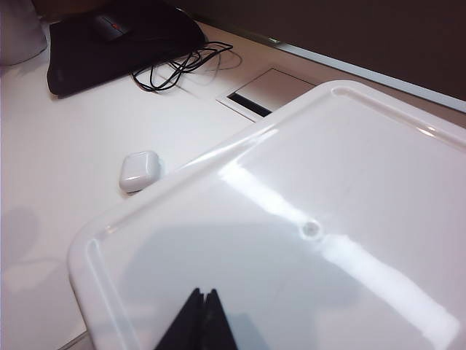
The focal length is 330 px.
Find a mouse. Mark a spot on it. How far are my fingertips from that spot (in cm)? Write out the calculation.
Where the fingertips would meet: pixel (206, 303), depth ≈ 9.6 cm
Mouse: pixel (107, 27), depth ≈ 66.0 cm
Ahead = object depth - fingertip depth = 66.0 - 9.6 = 56.4 cm
Right of the fingertips ≈ -24.8 cm
Down from the fingertips ≈ -32.8 cm
Distance = √(ahead² + right² + down²) = √(56.4² + (-24.8)² + (-32.8)²) = 69.8 cm
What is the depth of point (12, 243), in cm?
37.1
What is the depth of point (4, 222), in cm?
39.5
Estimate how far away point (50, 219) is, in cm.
38.4
